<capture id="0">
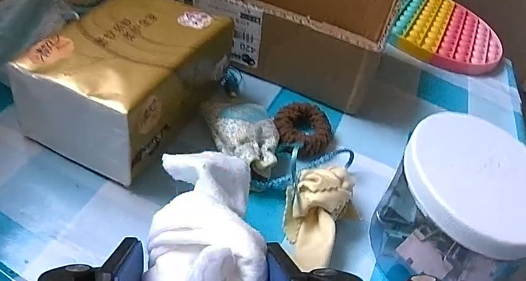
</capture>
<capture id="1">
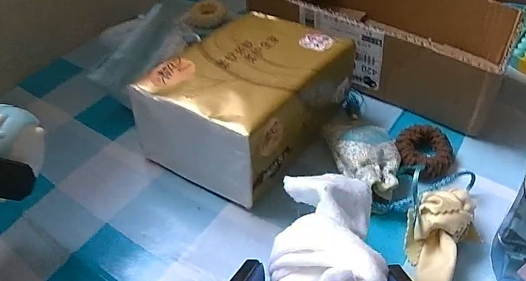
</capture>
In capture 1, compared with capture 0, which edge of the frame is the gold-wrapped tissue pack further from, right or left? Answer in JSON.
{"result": "left"}
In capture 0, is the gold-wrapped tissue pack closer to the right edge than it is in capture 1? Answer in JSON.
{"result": "no"}
